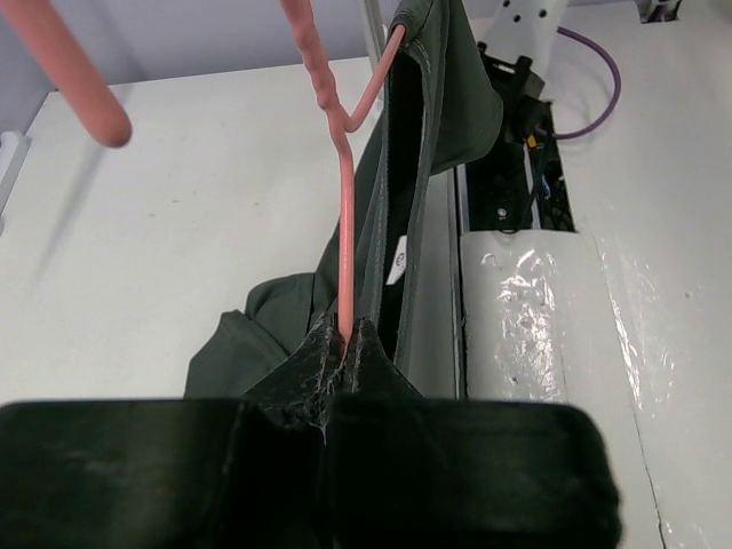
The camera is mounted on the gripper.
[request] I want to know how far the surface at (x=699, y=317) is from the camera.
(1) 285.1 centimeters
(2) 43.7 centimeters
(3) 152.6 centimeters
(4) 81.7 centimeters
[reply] (2)
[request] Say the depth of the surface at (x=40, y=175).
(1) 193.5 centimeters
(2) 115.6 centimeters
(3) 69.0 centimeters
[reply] (3)
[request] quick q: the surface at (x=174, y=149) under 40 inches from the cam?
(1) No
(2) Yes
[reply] (2)
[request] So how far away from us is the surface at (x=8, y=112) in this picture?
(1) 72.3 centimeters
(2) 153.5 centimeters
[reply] (1)
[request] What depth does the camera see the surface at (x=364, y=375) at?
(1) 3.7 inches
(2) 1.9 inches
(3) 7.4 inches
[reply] (1)
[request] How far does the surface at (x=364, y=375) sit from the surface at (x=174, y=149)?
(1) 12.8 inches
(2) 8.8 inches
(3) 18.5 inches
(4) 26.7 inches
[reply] (4)
